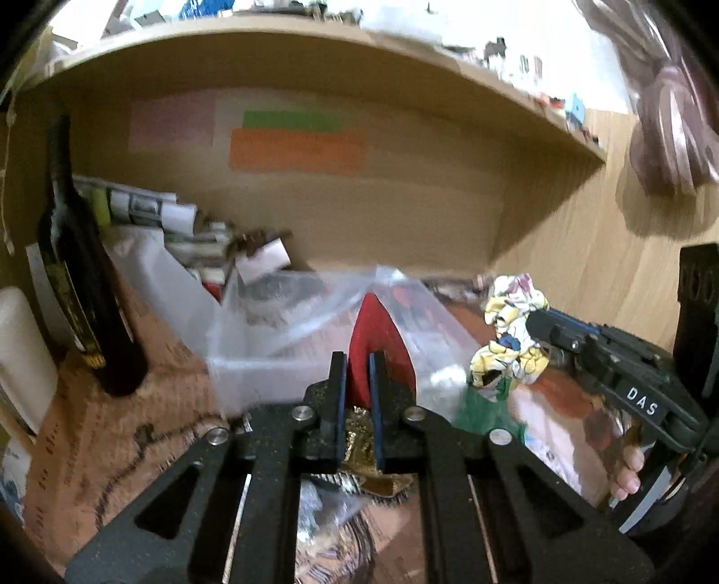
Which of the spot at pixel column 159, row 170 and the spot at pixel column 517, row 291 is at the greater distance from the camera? the spot at pixel column 159, row 170
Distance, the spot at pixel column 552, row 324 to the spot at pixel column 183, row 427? 12.3 in
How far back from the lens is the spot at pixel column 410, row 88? 10.3 in
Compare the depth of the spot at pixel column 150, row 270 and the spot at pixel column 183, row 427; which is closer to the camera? the spot at pixel column 183, row 427
